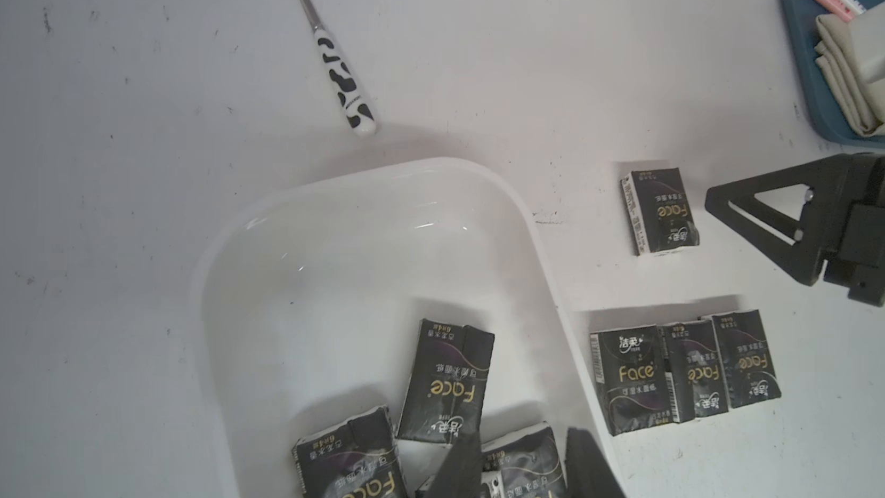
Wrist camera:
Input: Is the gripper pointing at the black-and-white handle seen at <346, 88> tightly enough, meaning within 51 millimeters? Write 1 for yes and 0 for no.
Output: 0
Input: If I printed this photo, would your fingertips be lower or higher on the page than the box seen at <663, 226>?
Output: Lower.
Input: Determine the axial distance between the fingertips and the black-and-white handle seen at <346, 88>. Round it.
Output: Approximately 21 centimeters.
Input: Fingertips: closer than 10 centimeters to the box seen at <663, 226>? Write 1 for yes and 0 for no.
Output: 0
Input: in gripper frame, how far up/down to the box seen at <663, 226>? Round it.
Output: Down: 4 centimeters.
